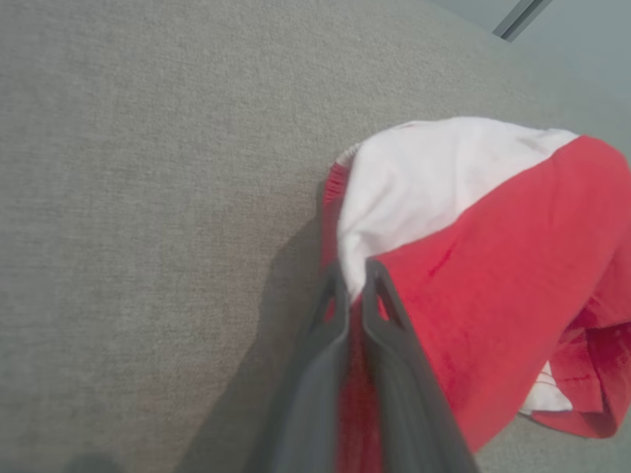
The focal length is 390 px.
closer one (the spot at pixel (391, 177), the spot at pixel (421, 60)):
the spot at pixel (391, 177)
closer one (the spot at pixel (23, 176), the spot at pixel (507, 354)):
the spot at pixel (507, 354)
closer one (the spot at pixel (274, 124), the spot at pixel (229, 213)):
the spot at pixel (229, 213)
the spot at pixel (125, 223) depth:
0.138 meters
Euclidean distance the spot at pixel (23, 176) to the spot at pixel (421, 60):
0.243 meters
